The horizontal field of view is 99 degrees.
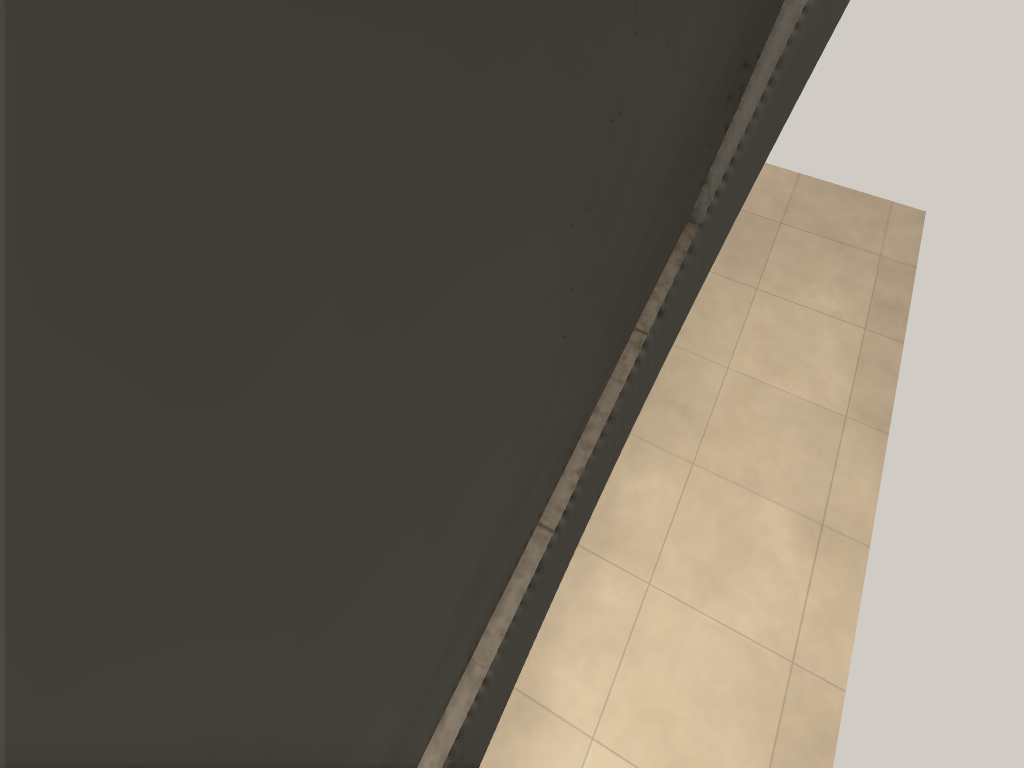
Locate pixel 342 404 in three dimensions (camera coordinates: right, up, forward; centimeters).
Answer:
(-4.2, -0.5, 10.8)

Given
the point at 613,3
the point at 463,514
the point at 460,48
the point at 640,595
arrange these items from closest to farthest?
1. the point at 460,48
2. the point at 613,3
3. the point at 463,514
4. the point at 640,595

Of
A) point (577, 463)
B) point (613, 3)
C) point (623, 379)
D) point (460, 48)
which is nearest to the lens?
point (460, 48)

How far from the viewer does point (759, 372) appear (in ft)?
5.754

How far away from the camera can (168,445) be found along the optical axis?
0.069 meters

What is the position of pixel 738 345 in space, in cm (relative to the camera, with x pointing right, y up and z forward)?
(93.2, 15.8, 181.1)

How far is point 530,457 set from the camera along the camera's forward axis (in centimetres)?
50.4

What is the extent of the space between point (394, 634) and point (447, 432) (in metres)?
0.157

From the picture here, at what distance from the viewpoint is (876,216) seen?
213.0 cm

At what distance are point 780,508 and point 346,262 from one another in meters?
1.777

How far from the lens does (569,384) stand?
0.543 meters

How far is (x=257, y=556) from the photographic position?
0.340 feet

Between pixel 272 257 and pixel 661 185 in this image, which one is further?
pixel 661 185

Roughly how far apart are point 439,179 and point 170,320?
6.6 centimetres

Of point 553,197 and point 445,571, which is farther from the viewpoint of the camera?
point 445,571

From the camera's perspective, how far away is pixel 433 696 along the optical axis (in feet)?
2.319

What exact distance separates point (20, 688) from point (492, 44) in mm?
144

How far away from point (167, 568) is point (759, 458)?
1809 millimetres

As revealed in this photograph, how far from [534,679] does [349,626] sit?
1363 millimetres

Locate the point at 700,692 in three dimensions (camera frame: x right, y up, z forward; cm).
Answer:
(54.9, -89.8, 128.2)

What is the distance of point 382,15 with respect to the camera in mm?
71

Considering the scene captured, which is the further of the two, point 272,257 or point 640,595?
point 640,595

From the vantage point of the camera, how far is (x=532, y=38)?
115 mm
